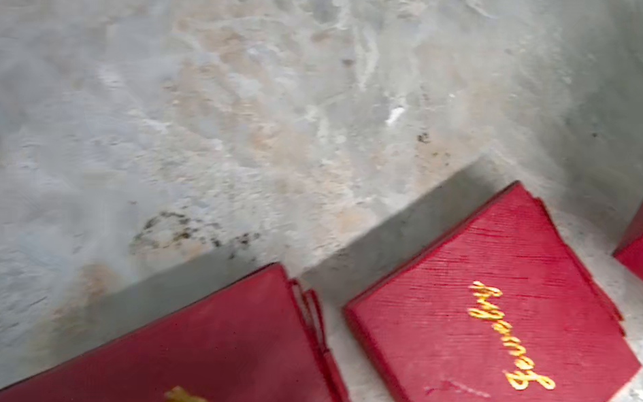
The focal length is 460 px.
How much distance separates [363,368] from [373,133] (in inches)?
3.79

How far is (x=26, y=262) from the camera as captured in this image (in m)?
0.194

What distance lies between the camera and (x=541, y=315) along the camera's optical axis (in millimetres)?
161

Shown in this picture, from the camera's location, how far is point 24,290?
7.54 inches

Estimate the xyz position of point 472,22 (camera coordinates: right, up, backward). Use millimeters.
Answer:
(81, 89, -232)

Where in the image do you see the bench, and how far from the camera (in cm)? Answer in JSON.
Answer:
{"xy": [62, 72], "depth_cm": 21.2}

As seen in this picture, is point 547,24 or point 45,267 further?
point 547,24

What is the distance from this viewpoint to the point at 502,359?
0.513 ft

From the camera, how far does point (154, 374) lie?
15.2 cm

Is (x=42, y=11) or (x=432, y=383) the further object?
(x=42, y=11)

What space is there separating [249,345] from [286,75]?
0.115 metres

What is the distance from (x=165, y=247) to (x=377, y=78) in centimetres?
11.4

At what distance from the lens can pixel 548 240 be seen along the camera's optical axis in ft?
0.552

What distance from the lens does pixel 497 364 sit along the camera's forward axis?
0.156 m

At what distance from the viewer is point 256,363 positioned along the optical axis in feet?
0.504

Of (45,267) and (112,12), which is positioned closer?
(45,267)

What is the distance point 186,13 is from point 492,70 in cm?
14.8

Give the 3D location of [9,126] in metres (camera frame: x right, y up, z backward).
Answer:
(-0.115, 0.027, -0.206)
